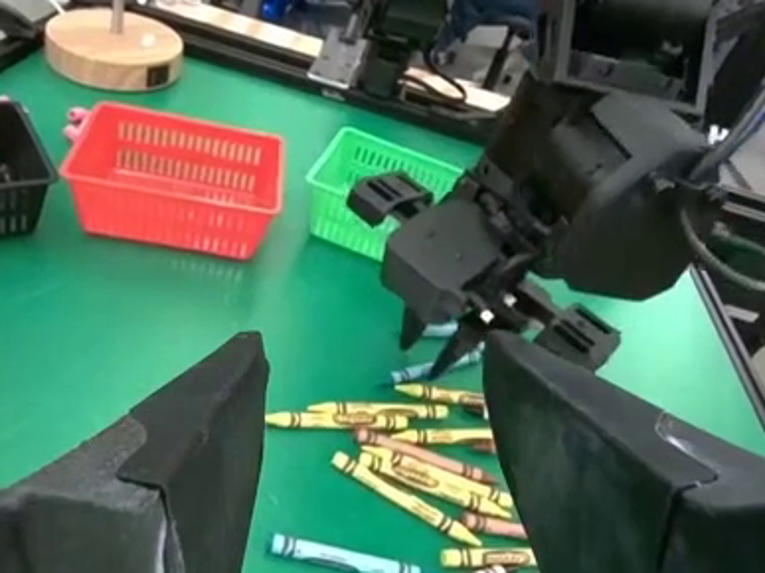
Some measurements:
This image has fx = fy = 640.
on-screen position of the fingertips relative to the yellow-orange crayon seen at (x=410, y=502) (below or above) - above
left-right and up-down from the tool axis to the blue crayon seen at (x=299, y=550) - left: 18 millimeters and down: 193 millimeters
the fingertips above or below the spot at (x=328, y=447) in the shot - above
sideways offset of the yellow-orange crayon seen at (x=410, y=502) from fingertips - right: 42 millimeters
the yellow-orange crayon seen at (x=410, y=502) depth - 358 millimeters
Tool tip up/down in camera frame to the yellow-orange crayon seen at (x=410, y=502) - down
